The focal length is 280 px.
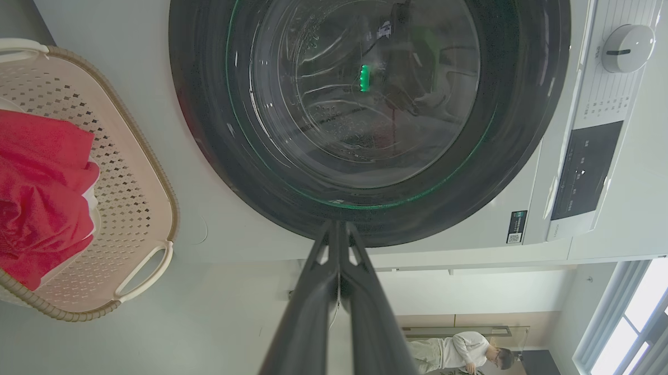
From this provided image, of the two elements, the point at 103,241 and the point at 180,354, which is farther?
the point at 180,354

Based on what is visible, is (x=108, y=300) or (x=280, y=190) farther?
(x=280, y=190)

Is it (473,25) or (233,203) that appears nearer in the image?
(473,25)

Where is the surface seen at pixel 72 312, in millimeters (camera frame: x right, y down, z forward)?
(-255, 123, 266)

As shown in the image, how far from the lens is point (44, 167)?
10.77 inches

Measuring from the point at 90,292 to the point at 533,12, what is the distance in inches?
21.60

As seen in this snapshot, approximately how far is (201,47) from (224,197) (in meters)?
0.235

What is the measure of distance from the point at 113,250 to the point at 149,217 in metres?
0.060

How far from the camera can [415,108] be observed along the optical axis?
385mm

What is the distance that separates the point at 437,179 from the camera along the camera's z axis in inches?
15.02

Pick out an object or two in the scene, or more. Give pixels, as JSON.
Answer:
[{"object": "window", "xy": [646, 323]}, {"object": "person", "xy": [458, 351]}]

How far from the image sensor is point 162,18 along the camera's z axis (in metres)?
0.328

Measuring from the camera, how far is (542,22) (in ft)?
0.837

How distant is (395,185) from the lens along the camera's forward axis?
0.400 m

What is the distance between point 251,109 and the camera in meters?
0.386

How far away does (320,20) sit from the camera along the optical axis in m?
0.354

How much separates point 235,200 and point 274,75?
216 millimetres

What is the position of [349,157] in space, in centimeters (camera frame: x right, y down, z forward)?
(2.4, -4.5, 42.3)
